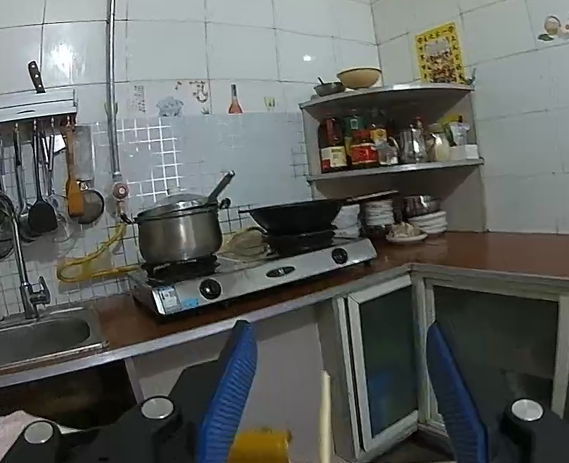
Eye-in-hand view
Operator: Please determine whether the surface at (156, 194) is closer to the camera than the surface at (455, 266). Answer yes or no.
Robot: No
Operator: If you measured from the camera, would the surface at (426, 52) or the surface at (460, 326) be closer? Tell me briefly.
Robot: The surface at (460, 326), by the look of it.
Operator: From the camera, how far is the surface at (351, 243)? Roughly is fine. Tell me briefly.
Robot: Looks like 4ft.
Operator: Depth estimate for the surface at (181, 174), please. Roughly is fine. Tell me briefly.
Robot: It's 5ft away.
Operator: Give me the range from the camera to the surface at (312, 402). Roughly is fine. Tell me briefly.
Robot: The depth is 4ft.
